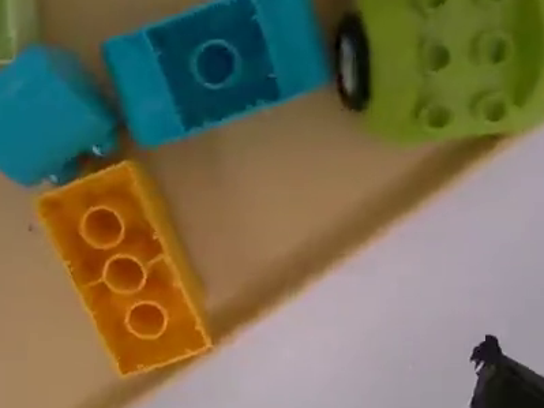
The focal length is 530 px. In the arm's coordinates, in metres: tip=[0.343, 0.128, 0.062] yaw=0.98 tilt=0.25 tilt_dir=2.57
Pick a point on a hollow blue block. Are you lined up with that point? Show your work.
Hollow blue block: pixel (40, 116)
Going straight down, the gripper lands at: (216, 241)
Offset right in the picture ≈ -0.048 m
Offset up in the picture ≈ 0.044 m
Picture right, in the arm's axes = (cos(yaw), sin(yaw)) = (cos(0.98), sin(0.98)) = (0.557, 0.830)
Picture up, in the arm's axes = (-sin(yaw), cos(yaw)) = (-0.830, 0.557)
Move = offset right × picture right + offset up × picture up = -0.048 × (0.557, 0.830) + 0.044 × (-0.830, 0.557) = (-0.063, -0.015) m
New position = tip + move = (0.343, 0.128) + (-0.063, -0.015) = (0.280, 0.113) m
Length of the move = √((-0.063)² + (-0.015)²) = 0.065 m
Lined up (within 0.02 m)? 0.065 ≥ 0.02, so no
